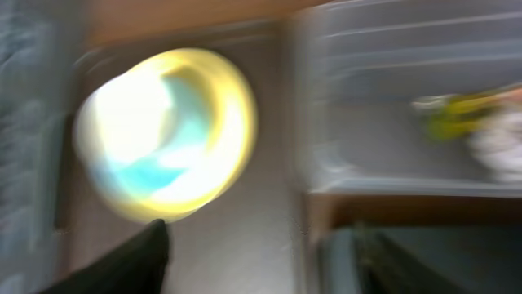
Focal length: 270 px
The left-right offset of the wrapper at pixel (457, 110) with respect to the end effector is 172 millimetres right.
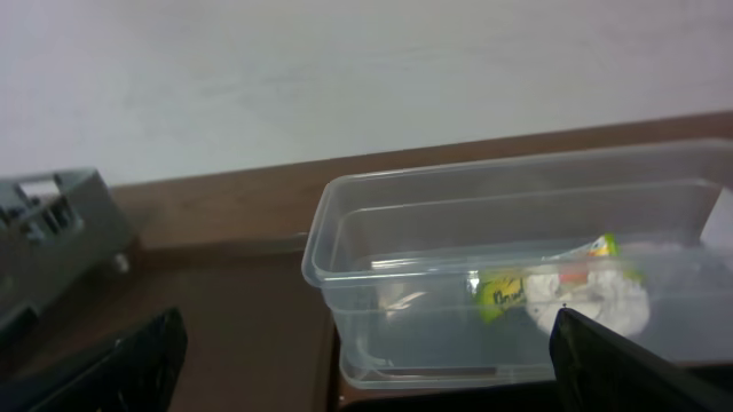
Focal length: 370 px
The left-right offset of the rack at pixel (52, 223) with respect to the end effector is 331 millimetres left.
